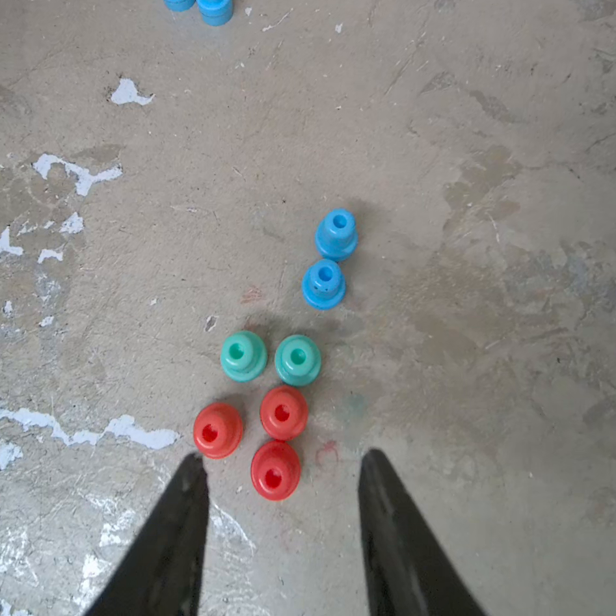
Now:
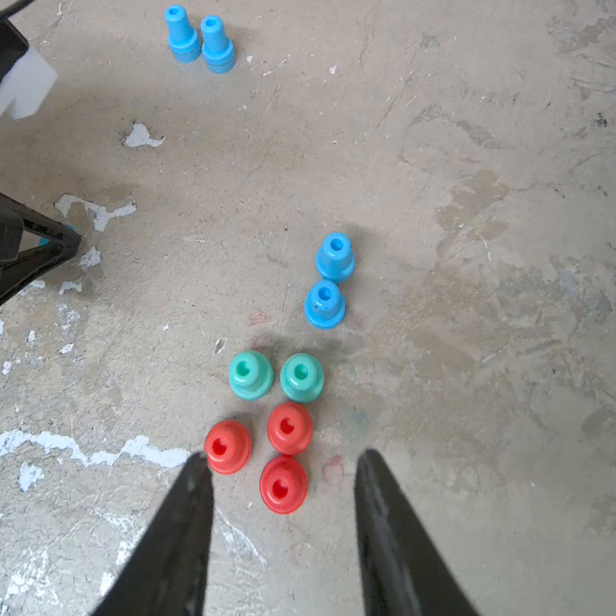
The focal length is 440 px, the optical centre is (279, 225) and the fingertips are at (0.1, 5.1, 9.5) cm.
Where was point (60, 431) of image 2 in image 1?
[39, 408]
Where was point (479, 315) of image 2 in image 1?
[484, 299]
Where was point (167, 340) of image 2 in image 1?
[155, 315]
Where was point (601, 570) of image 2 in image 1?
[594, 562]
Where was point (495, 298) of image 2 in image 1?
[502, 283]
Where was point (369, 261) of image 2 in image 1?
[372, 238]
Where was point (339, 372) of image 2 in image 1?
[337, 354]
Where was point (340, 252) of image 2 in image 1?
[343, 229]
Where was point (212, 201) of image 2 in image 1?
[205, 167]
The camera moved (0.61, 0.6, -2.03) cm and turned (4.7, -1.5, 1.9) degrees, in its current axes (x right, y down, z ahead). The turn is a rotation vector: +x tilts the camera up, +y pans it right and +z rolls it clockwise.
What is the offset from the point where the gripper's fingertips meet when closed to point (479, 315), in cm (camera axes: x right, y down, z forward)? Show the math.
Match in image 1: (484, 299)
Lens distortion: small
With the camera's turn undone = (484, 299) rotated by (-4.7, 1.5, -1.9) degrees = (505, 331)
Shift in x = 505 - 479 = 26 px
Pixels from centre = 505 - 279 = 226 px
Depth = (focal length * move right - pixels from centre * move ahead) / shift = (440 * 0.61 - 226 * (-2.03)) / 26 = (268.4 - (-458.78)) / 26 = 727.18 / 26 = 28.0 cm
Right of the camera: about 12.7 cm
Down from the camera: about 5.3 cm
From the fingertips = (right, down, depth) - fingertips = (12.7, 5.3, 28.0) - (0.1, 5.1, 9.5) = (12.6, 0.2, 18.5) cm
Is that point where the fingertips would close? no
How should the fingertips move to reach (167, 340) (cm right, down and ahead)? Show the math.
Match in image 1: (155, 315)
Lens distortion: small, but non-square pixels can throw off triangulation
Depth by eye: about 28.4 cm
Right of the camera: about -7.2 cm
Down from the camera: about 6.9 cm
From the fingertips = (right, down, depth) - fingertips = (-7.2, 6.9, 28.4) - (0.1, 5.1, 9.5) = (-7.3, 1.8, 18.9) cm
Is that point where the fingertips would close? no
